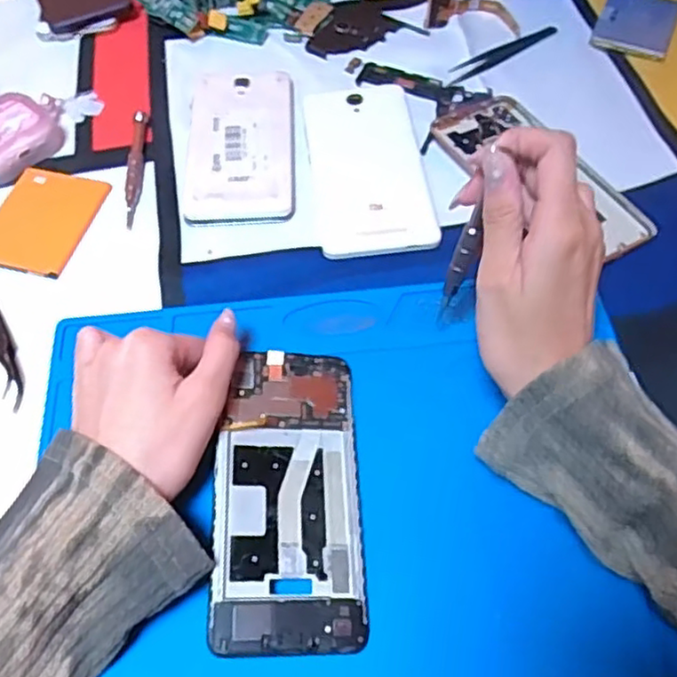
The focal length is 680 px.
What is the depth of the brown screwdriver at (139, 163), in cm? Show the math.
Edge pixels: (141, 111), (129, 229)
Physical span across the view ≈ 8.2 cm
Span in pixels = √((141 - 129)² + (229 - 111)²) = 119 px
Distance from the camera = focal length × physical span / span in pixels = 680 × 8.2 / 119 = 46.9 cm
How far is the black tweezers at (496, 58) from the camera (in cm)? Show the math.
Edge pixels: (449, 83), (557, 31)
Physical span across the view ≈ 9.3 cm
Span in pixels = √((557 - 449)² + (83 - 31)²) = 120 px
Distance from the camera = focal length × physical span / span in pixels = 680 × 9.3 / 120 = 52.7 cm
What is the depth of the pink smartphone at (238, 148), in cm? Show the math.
Edge pixels: (238, 76), (238, 222)
Physical span across the view ≈ 10.2 cm
Span in pixels = 222 - 76 = 146 px
Distance from the camera = focal length × physical span / span in pixels = 680 × 10.2 / 146 = 47.5 cm
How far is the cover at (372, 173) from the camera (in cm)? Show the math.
Edge pixels: (362, 88), (381, 254)
Physical span across the view ≈ 11.3 cm
Span in pixels = √((381 - 362)² + (254 - 88)²) = 167 px
Distance from the camera = focal length × physical span / span in pixels = 680 × 11.3 / 167 = 46.0 cm
